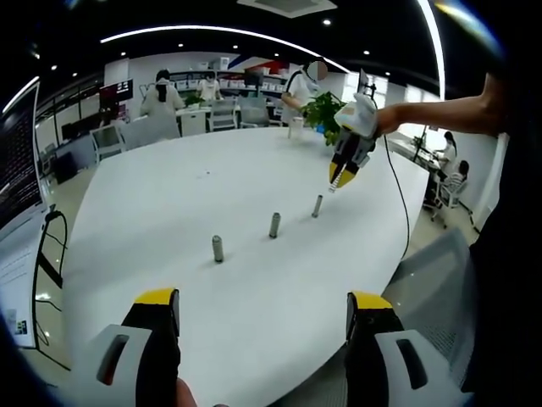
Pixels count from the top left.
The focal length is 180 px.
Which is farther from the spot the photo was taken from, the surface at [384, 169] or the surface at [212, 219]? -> My answer is the surface at [384, 169].
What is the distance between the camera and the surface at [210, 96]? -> 344.1cm from the camera.
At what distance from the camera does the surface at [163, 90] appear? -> Looks like 163.7cm.
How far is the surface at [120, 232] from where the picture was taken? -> It's 31.3cm away.
